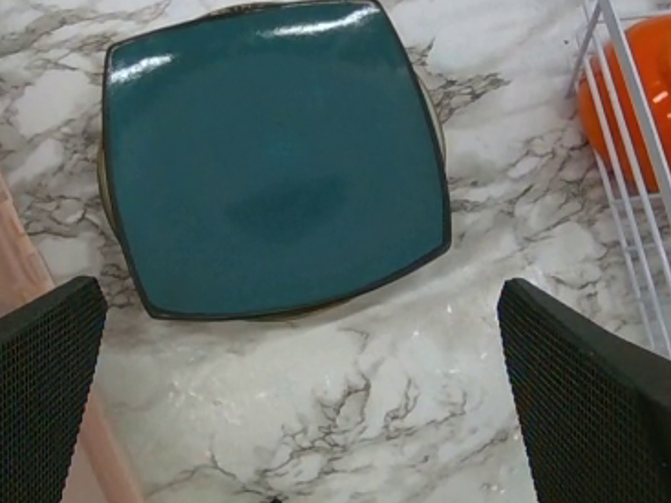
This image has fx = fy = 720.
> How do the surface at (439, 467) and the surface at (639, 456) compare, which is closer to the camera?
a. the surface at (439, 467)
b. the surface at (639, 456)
b
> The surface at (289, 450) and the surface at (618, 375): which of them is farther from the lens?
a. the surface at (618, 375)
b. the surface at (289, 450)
b
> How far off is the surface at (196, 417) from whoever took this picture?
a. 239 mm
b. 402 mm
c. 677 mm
b
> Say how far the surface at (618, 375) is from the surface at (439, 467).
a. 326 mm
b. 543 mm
a
